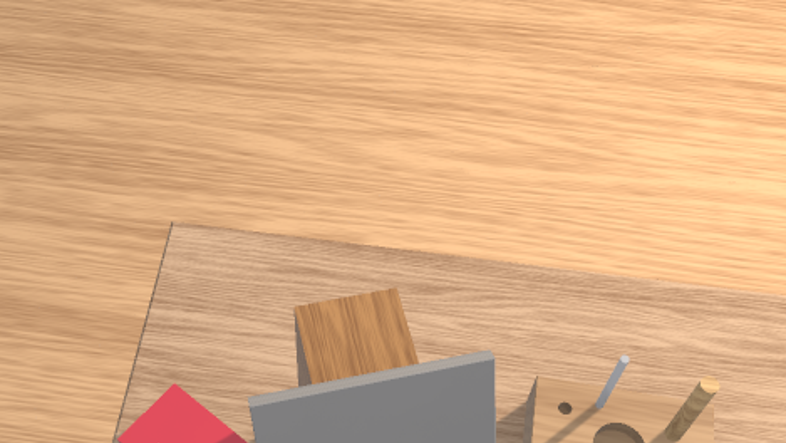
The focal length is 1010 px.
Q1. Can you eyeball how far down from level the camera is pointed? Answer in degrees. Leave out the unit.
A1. 55

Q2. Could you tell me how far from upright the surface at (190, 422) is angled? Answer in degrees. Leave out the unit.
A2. 90

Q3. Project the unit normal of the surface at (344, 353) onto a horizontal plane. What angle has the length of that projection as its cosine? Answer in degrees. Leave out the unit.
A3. 90

